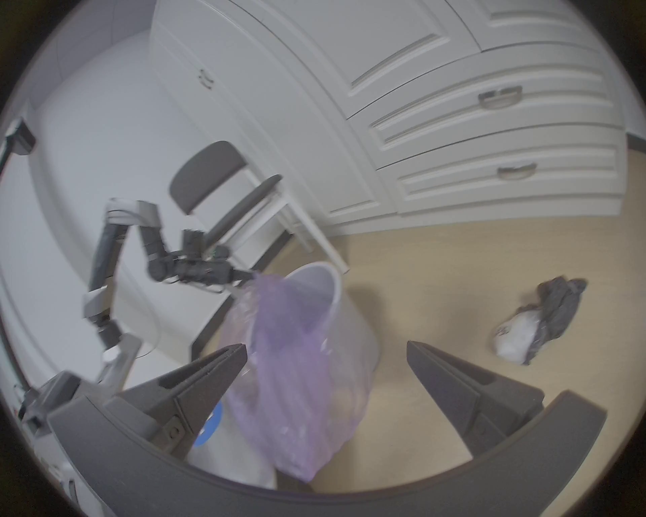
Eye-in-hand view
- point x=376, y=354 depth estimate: 37 cm
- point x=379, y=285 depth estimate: 54 cm
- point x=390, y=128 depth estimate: 39 cm
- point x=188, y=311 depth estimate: 96 cm
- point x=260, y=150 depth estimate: 72 cm
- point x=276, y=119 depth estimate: 54 cm
